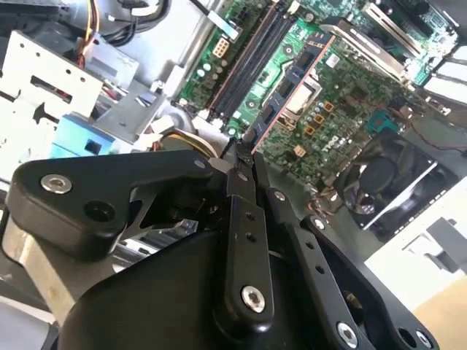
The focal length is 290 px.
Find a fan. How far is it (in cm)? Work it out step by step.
Position in the image: (392, 179)
Edges: (351, 213), (424, 152)
Apparent size = √((424 - 351)² + (213 - 152)²) = 95 px
Physical size ≈ 9.1 cm
Depth = focal length · physical size / apparent size = 290 · 9.1 / 95 = 27.8 cm
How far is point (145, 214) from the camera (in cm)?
9.7
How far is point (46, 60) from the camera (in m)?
0.195
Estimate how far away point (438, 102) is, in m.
0.322
